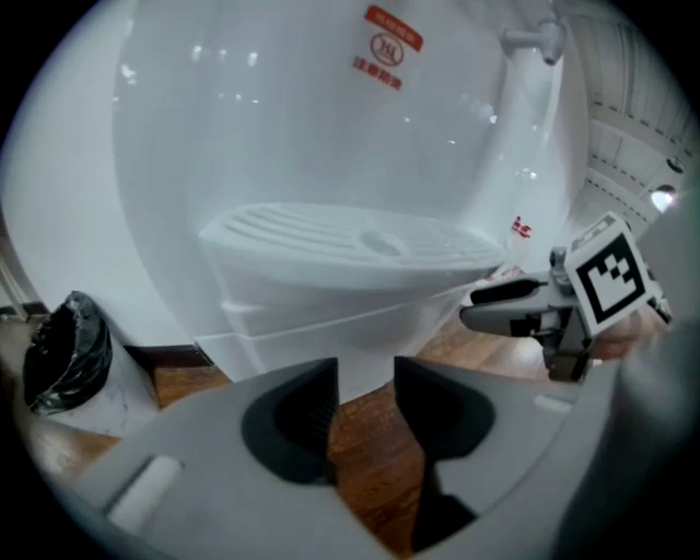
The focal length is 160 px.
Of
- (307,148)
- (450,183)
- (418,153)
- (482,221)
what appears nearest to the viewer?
(307,148)

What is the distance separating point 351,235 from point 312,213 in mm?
22

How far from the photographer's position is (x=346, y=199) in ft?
0.28

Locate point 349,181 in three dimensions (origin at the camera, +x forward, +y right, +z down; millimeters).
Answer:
(78, -2, -51)

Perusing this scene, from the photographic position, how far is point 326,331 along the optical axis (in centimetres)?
11.3

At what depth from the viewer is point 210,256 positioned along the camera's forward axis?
4.5 cm

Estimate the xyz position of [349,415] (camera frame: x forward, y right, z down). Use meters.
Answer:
(0.331, -0.011, 0.331)

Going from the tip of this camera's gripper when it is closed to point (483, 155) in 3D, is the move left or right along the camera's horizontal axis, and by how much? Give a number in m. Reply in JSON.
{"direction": "right", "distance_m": 0.101}

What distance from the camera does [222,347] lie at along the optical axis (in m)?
0.09

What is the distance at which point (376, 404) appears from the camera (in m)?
0.36

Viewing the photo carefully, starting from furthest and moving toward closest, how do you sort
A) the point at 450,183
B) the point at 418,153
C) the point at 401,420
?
the point at 401,420
the point at 450,183
the point at 418,153

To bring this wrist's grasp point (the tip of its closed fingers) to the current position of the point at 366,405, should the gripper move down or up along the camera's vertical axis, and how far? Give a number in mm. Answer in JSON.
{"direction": "down", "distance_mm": 268}

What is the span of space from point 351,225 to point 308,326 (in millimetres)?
71

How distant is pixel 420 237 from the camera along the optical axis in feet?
0.28

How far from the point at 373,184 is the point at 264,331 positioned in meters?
0.11

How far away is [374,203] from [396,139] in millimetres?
39

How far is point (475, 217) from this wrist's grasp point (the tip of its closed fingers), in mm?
167

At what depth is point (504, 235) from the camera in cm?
14.3

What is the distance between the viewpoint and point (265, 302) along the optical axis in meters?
0.07

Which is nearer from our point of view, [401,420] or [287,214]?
[287,214]

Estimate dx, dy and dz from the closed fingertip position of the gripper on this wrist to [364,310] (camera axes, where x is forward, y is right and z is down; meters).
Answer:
(-0.007, -0.001, -0.033)

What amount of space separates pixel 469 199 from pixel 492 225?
0.163 ft

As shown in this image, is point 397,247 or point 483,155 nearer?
point 397,247

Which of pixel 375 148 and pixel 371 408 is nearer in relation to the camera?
pixel 375 148

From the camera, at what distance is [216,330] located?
0.07 m

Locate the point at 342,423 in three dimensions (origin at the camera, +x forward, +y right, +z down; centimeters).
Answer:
(31.3, -2.6, 34.3)

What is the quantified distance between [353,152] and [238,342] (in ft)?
0.43
